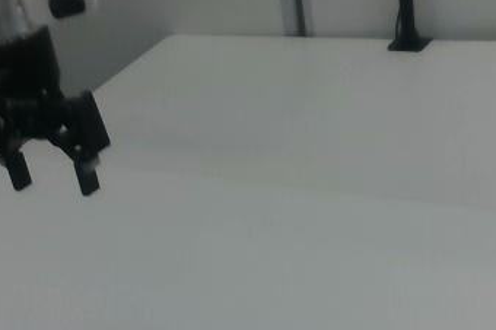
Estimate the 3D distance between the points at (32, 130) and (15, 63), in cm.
7.8
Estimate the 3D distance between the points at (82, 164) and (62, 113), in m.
0.053
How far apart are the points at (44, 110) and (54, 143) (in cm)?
3.3
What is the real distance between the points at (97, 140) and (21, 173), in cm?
11.7
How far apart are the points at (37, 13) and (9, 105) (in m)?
0.108
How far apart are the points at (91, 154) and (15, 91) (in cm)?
9.0
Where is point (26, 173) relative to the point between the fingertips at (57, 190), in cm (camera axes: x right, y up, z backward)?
-3.6, 1.9, -2.3
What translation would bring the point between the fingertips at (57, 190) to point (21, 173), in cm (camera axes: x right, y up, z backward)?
-4.1, 1.9, -1.5
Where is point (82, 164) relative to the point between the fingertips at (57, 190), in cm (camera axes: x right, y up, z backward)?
3.3, 2.4, 4.7
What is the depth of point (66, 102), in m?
0.823
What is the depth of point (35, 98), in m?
0.840
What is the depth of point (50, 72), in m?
0.831
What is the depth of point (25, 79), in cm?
81.6
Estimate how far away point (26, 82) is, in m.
0.817
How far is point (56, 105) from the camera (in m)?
0.836
